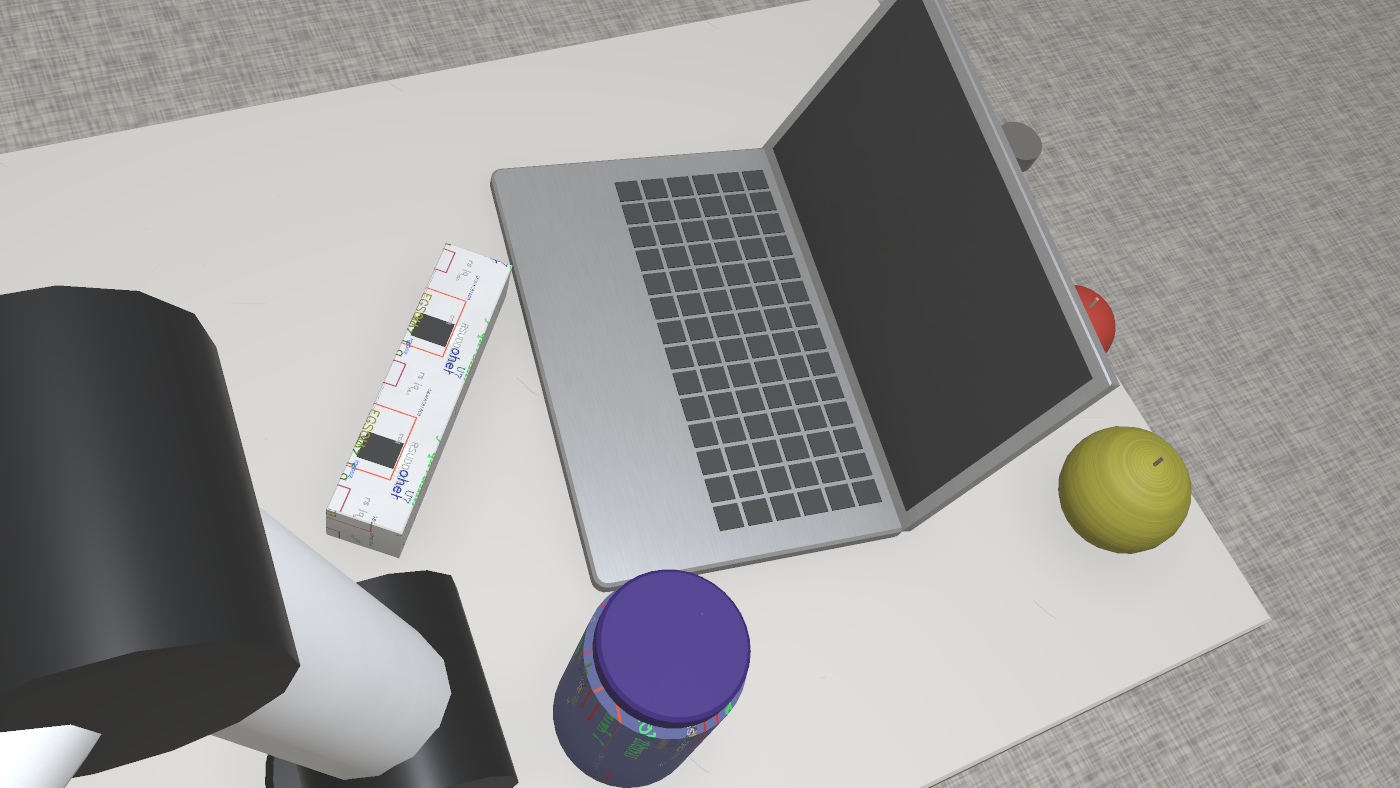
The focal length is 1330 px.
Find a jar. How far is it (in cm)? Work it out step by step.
Location: (651, 678)
Edge pixels: (578, 643), (725, 716)
Apparent size = √((725 - 578)² + (716 - 643)²) = 164 px
Physical size ≈ 8.0 cm
Depth = focal length · physical size / apparent size = 1330 · 8.0 / 164 = 64.9 cm
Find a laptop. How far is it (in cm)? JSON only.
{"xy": [799, 318], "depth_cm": 90.2}
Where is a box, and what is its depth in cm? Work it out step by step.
Location: (418, 403)
Edge pixels: (358, 544), (477, 253)
Apparent size = √((477 - 358)² + (544 - 253)²) = 314 px
Physical size ≈ 19.8 cm
Depth = focal length · physical size / apparent size = 1330 · 19.8 / 314 = 83.9 cm
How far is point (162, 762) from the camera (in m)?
0.69
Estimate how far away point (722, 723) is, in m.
0.77
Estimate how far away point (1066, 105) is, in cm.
243.1
